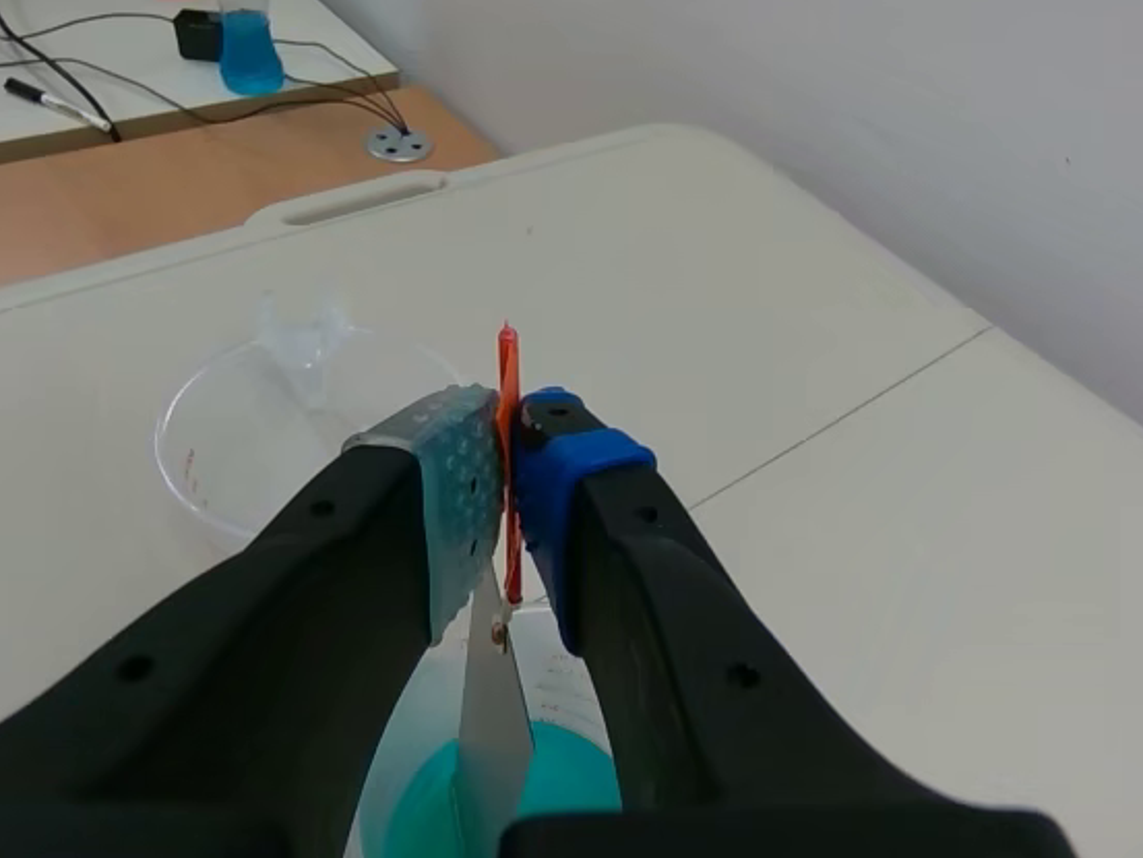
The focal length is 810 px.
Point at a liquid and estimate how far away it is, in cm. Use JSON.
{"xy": [251, 65], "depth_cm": 93.0}
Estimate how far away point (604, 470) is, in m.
0.102
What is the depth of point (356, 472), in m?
0.096
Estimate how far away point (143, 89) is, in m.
0.903
